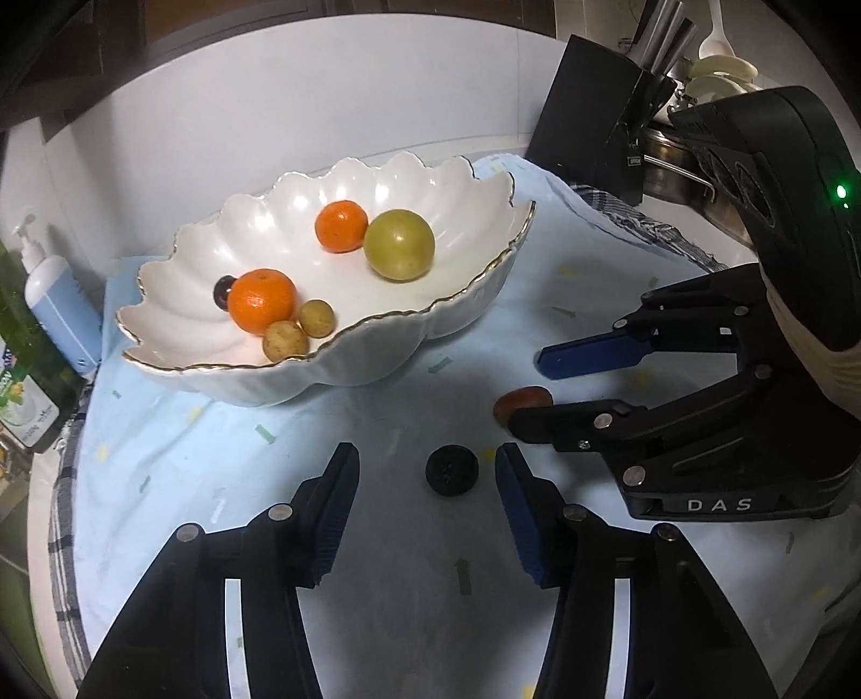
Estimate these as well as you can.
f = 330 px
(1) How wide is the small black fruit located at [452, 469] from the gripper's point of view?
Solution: 2.2 centimetres
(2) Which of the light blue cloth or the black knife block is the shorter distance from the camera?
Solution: the light blue cloth
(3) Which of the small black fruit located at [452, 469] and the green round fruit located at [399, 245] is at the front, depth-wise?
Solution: the small black fruit
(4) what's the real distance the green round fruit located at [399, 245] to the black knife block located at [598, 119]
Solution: 32.1 centimetres
